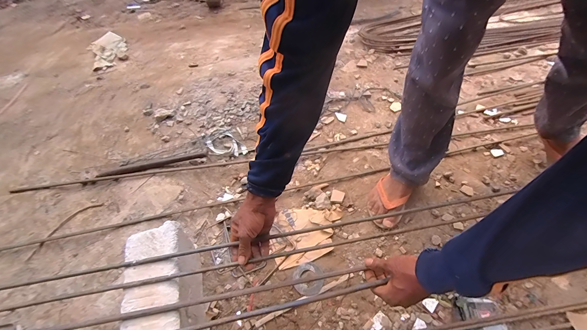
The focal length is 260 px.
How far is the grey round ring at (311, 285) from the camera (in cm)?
63.3
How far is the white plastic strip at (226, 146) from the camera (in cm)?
91.6
